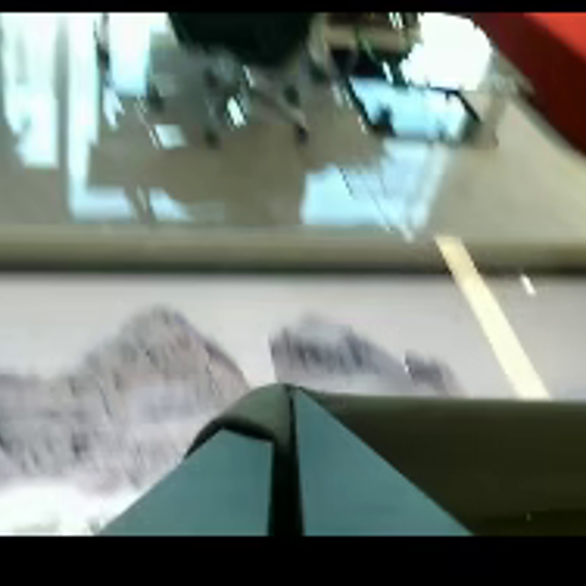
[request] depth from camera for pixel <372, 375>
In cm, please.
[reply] 95.8 centimeters
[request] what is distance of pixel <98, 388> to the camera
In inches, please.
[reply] 35.1 inches
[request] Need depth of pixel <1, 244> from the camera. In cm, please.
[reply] 106.2 centimeters
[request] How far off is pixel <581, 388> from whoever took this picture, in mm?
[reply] 997 millimeters
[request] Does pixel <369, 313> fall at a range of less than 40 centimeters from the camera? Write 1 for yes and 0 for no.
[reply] 0
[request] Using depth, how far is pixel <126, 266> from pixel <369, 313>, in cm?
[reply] 35.5 centimeters
